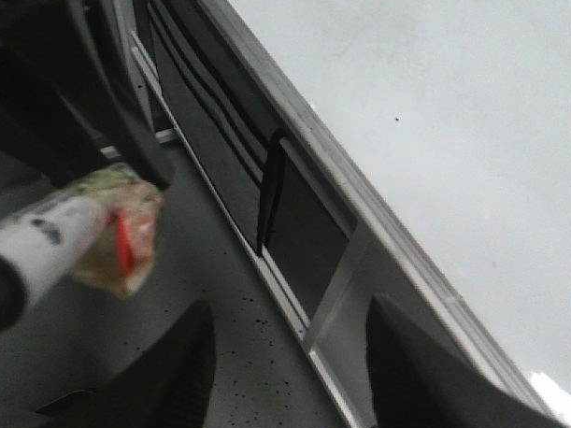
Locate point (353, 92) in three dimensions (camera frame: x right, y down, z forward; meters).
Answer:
(0.049, -0.087, 0.326)

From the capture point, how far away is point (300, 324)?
681 millimetres

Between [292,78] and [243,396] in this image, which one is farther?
[243,396]

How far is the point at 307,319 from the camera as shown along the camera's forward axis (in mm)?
653

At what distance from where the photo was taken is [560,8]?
264 millimetres

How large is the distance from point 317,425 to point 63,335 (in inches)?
24.46

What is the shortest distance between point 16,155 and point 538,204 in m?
0.254

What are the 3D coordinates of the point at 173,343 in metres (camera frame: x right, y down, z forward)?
(-0.022, 0.025, 0.089)

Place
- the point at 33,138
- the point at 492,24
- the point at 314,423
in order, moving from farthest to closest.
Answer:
the point at 314,423
the point at 492,24
the point at 33,138

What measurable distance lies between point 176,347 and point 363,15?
305mm

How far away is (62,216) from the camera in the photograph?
94 mm

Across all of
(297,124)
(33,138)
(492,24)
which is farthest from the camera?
(297,124)

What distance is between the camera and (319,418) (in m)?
1.039

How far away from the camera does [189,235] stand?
1253 mm

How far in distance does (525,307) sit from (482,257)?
3.5 cm

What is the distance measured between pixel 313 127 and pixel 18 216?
26.6cm

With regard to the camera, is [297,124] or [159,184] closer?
[159,184]

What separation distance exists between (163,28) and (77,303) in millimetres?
749

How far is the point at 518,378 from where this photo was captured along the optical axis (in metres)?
0.250

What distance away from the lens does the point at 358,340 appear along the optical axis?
0.511 meters

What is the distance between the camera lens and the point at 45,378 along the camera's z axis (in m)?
1.032

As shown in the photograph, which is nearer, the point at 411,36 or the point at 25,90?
the point at 25,90

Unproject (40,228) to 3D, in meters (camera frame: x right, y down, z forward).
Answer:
(-0.046, 0.003, 0.087)
